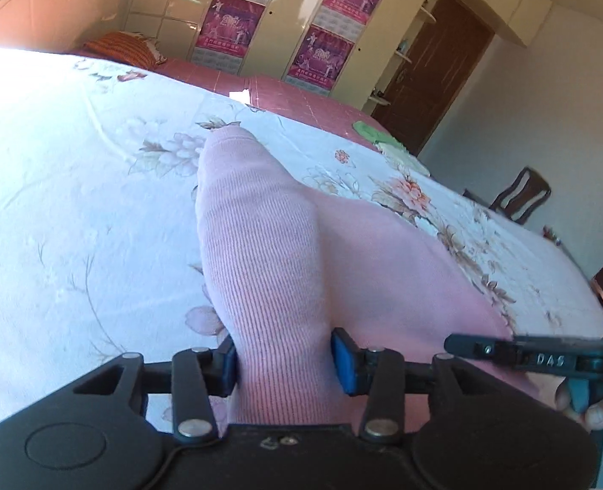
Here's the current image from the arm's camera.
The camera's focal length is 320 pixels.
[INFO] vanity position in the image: no vanity in this image
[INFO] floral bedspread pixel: [63, 195]
